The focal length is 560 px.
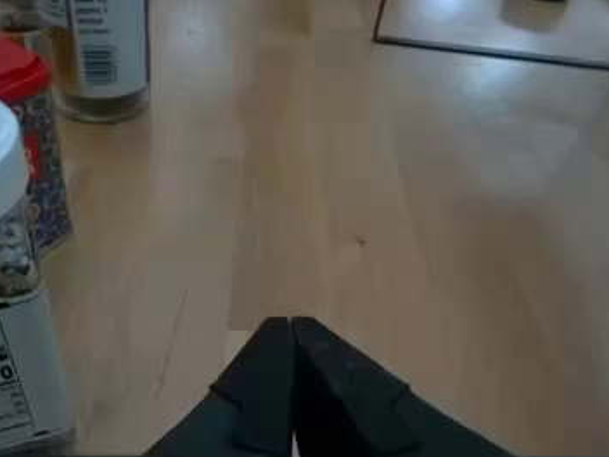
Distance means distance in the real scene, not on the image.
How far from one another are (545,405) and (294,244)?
0.118 m

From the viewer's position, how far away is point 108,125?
1.012 feet

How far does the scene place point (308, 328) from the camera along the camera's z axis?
0.099 meters

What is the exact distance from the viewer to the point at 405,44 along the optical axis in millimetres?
460

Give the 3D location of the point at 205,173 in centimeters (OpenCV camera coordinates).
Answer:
(-5.2, -2.8, 28.9)

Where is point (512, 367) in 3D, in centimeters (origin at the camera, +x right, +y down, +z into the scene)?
(8.0, 5.5, 22.9)

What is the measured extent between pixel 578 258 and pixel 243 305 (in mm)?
169

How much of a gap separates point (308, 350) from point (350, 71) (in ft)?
1.134

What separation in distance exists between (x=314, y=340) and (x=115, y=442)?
115mm

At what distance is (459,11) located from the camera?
1.770 feet

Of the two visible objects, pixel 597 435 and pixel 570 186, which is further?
pixel 570 186

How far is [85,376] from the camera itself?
189mm

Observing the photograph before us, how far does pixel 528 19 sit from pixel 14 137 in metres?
0.536

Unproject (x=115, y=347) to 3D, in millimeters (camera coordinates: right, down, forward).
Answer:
(-71, 44, 201)

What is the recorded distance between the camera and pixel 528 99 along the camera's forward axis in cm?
41.8

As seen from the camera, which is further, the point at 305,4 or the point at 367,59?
the point at 305,4

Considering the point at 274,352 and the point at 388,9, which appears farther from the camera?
the point at 388,9

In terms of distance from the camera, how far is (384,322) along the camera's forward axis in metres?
0.235

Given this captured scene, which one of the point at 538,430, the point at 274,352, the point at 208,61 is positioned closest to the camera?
the point at 274,352

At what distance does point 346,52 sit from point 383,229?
7.91 inches

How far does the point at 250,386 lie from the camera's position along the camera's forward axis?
0.240ft

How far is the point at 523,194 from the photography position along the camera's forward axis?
12.75 inches

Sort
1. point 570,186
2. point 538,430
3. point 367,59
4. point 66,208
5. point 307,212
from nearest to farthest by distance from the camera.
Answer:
point 538,430 < point 66,208 < point 307,212 < point 570,186 < point 367,59
